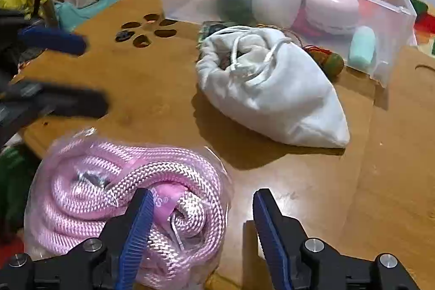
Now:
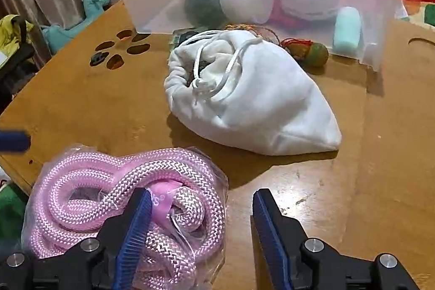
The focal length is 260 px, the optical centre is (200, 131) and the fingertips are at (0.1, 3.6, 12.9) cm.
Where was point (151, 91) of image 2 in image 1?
[176, 73]
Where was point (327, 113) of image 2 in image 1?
[340, 114]
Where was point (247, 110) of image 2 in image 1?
[277, 97]
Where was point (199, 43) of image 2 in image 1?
[235, 34]
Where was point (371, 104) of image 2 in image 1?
[377, 115]
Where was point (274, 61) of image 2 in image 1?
[302, 61]
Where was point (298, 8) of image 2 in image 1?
[321, 20]
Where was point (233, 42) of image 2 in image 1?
[267, 38]
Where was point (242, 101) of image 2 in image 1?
[274, 89]
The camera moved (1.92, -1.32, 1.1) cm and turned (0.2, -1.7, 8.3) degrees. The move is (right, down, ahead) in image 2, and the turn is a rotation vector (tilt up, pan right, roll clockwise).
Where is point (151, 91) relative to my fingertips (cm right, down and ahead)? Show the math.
Match in image 1: (176, 73)
Lens distortion: small
With the camera's turn undone = (176, 73) rotated by (-0.2, 1.7, -8.3) degrees = (176, 78)
Disparity in x = 176 − 151 = 25 px
Pixels from centre = 176 − 200 = -24 px
Depth = (focal length × move right − pixels from centre × move ahead) ÷ disparity = (260 × 1.92 − (-24) × 1.1) ÷ 25 = (499.2 − (-26.4)) ÷ 25 = 525.6 ÷ 25 = 21.0 cm
Right of the camera ≈ -4.1 cm
Down from the camera ≈ -3.3 cm
From the fingertips = (right, down, depth) − fingertips = (-4.1, -3.3, 21.0) − (0.1, 3.6, 12.9) = (-4.2, -6.9, 8.1) cm
If I closed now, would that point be between the fingertips? no
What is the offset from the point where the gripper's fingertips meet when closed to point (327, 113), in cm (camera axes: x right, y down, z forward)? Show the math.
Match in image 1: (340, 114)
Lens distortion: too large to triangulate
Depth ≈ 13.8 cm
Right of the camera ≈ 7.4 cm
Down from the camera ≈ -1.1 cm
From the fingertips = (right, down, depth) − fingertips = (7.4, -1.1, 13.8) − (0.1, 3.6, 12.9) = (7.3, -4.7, 0.9) cm
If I closed now, would that point be between the fingertips? no
